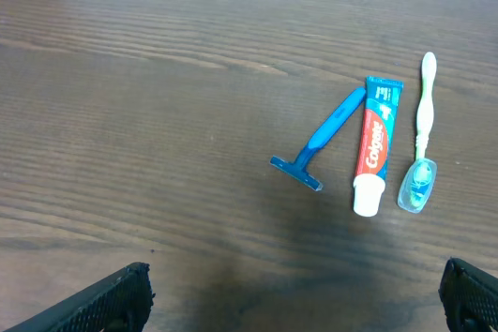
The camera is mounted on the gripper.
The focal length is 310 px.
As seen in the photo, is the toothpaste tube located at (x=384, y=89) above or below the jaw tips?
above
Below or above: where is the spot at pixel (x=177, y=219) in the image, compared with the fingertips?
above
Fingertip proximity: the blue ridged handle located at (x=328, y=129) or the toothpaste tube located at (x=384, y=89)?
the blue ridged handle
